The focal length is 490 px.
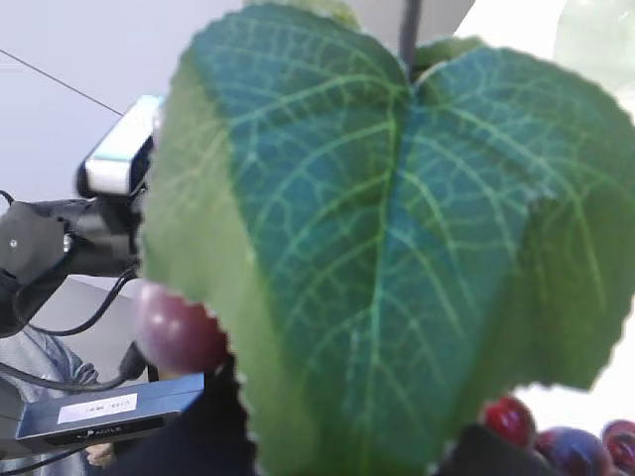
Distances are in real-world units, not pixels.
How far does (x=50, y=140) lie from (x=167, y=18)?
14.72 inches

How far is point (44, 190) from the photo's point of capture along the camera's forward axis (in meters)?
1.130

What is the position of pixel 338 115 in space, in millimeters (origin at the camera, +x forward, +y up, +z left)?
(65, 14, -2)

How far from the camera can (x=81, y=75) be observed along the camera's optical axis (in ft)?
3.370

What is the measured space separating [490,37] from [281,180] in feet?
2.492

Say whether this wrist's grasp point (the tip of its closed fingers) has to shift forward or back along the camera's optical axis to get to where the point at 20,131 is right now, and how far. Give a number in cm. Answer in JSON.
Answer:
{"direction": "forward", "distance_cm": 93.4}

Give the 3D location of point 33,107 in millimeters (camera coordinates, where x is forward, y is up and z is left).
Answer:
(1038, 236, 606)

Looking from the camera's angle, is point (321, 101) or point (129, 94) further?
point (129, 94)

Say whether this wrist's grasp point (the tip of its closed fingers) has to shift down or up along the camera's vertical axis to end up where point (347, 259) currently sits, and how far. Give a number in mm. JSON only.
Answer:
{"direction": "up", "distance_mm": 21}

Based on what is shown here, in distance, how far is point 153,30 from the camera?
1015 mm

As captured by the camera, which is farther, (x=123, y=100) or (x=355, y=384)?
(x=123, y=100)

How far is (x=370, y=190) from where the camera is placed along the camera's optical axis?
61 mm

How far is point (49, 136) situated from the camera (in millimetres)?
1074

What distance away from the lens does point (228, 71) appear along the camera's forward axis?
0.218 ft

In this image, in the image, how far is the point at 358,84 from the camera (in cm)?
6.7

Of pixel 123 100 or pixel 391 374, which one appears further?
pixel 123 100

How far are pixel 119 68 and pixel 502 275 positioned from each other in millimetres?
1126

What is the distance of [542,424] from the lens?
43.8cm

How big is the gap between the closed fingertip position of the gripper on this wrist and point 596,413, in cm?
39.1

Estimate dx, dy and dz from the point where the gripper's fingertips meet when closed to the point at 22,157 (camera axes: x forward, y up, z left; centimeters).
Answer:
(96.1, 16.2, 65.4)

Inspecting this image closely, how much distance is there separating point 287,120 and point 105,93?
1.121 m

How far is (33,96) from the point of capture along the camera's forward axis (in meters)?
1.027

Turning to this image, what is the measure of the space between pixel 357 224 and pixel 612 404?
0.438 meters

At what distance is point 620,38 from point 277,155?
59.9 cm

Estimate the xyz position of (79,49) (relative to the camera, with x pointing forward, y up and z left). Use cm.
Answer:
(100.0, 34.6, 48.9)
